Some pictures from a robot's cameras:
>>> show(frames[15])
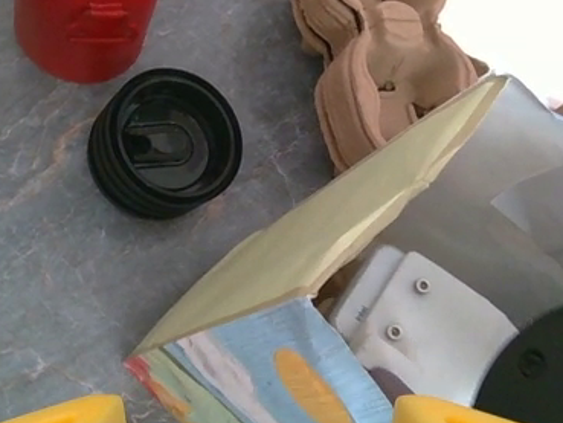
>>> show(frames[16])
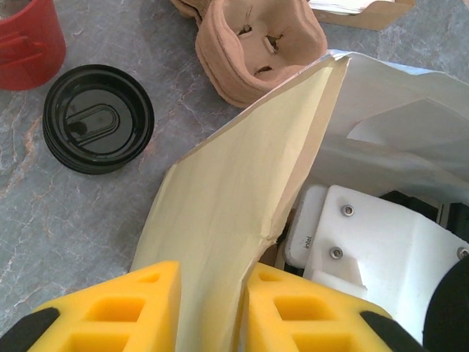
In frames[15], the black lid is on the left.
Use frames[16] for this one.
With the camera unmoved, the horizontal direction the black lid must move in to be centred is right.
